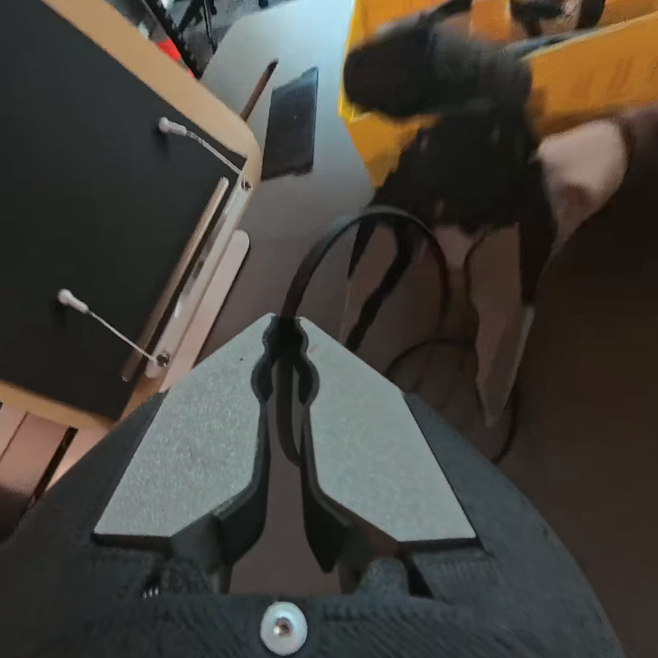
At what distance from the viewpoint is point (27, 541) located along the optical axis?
5.6cm

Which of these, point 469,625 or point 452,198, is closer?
point 469,625

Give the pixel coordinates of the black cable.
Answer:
(331, 243)

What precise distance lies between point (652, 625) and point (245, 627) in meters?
0.295

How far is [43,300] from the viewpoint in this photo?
11.24 inches

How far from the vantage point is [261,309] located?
43.1 centimetres

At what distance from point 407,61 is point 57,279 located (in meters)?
0.286

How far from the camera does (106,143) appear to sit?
1.080 ft

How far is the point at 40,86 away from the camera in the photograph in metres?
0.305

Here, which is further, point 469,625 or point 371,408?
point 371,408

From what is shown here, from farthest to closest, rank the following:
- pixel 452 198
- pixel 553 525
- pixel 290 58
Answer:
1. pixel 290 58
2. pixel 553 525
3. pixel 452 198

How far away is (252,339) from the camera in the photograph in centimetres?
11.4

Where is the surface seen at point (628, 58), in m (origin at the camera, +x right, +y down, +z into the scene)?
(0.210, -0.191, 0.321)

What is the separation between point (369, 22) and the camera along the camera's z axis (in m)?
0.485

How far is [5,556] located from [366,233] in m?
0.246

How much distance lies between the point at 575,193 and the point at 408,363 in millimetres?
165

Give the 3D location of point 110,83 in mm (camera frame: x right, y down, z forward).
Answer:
(-194, -213, 338)

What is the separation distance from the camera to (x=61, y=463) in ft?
1.386
